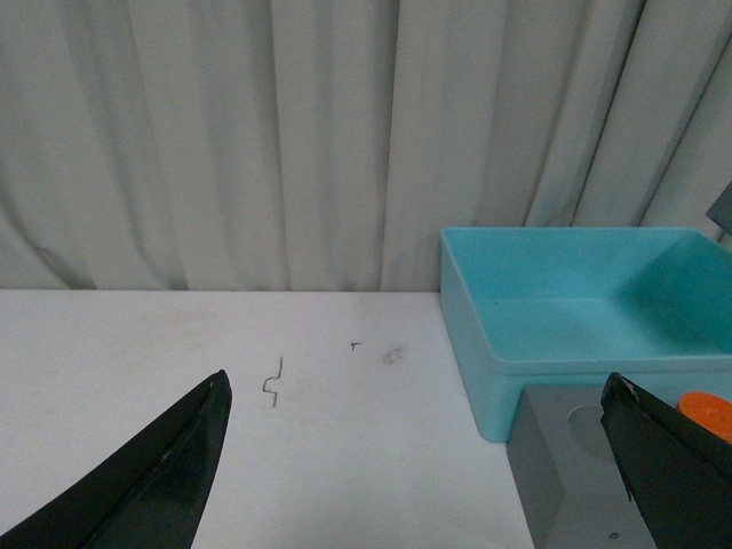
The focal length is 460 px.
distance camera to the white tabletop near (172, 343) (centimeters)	50.9
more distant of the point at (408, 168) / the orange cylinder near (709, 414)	point at (408, 168)
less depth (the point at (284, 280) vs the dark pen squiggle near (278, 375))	dark pen squiggle near (278, 375)
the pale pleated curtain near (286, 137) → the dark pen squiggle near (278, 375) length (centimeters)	24.4
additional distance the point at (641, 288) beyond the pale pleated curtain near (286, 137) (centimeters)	11.8
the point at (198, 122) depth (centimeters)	45.4
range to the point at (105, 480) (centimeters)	6.7
